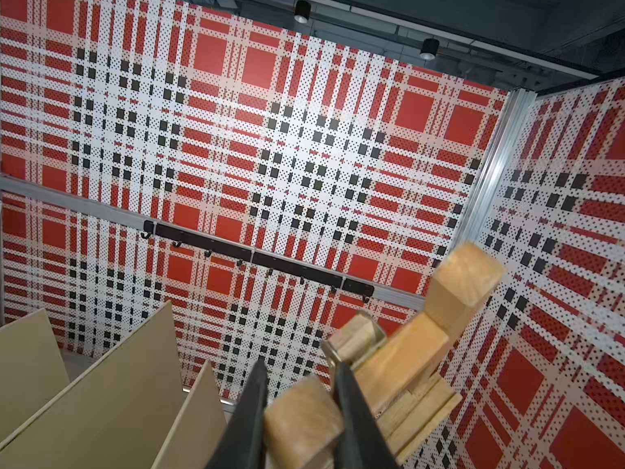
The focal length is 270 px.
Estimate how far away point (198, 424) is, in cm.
44.1
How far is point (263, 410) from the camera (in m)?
0.070
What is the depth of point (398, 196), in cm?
66.2
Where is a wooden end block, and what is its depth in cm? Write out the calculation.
Pixel: (304, 421)
Edges: (270, 452), (338, 408)
Size in pixels = sqrt((338 - 270)^2 + (452 - 408)^2) = 81 px
Physical size: about 1.8 cm
Depth = focal length * physical size / size in pixels = 270 * 1.8 / 81 = 6.0 cm
